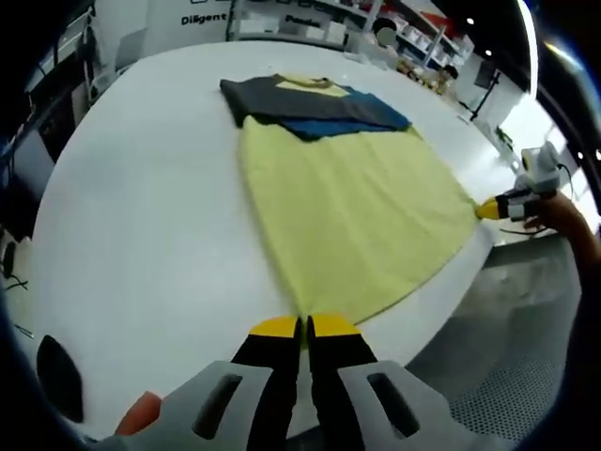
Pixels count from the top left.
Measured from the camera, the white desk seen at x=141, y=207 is 0.132 meters away.
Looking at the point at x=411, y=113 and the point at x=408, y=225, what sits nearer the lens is the point at x=408, y=225.
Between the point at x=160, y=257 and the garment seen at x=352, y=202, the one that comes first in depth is the point at x=160, y=257.
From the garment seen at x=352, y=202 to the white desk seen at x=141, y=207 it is 0.198 meters.
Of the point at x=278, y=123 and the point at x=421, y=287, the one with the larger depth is the point at x=278, y=123.
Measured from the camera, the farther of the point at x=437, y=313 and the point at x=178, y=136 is the point at x=178, y=136.
